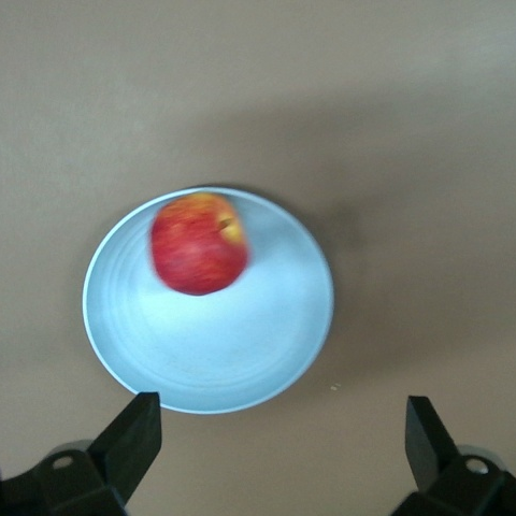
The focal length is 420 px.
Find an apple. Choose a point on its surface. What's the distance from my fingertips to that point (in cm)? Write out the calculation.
Where the fingertips would meet: at (284, 420), depth ≈ 16.4 cm
Apple: at (198, 242), depth ≈ 28.2 cm
Ahead = object depth - fingertip depth = 28.2 - 16.4 = 11.8 cm
Right of the fingertips ≈ -6.6 cm
Down from the fingertips ≈ -7.6 cm
Straight-line distance = sqrt(ahead^2 + right^2 + down^2) = sqrt(11.8^2 + (-6.6)^2 + (-7.6)^2) = 15.5 cm
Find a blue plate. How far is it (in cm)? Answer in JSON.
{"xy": [219, 352], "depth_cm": 36.9}
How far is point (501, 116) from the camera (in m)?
0.363
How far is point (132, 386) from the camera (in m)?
0.345
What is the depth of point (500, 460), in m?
0.481
